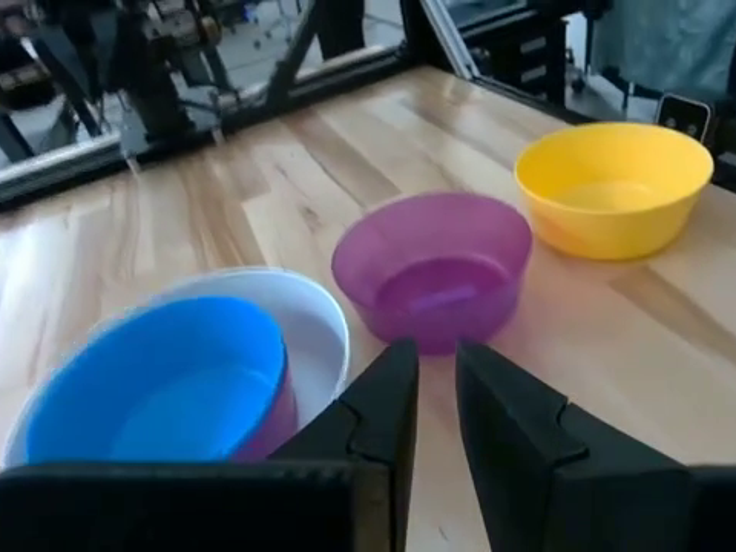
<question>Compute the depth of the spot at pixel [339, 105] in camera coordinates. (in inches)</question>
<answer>32.1 inches</answer>
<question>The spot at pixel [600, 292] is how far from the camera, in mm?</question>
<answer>337 millimetres</answer>
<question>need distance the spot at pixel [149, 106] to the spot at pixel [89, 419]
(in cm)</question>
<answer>51.3 centimetres</answer>
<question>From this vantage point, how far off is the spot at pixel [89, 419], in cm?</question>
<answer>26.9 centimetres</answer>
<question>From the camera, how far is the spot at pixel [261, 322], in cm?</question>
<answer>28.3 centimetres</answer>
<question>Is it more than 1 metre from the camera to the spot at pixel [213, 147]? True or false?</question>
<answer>false</answer>
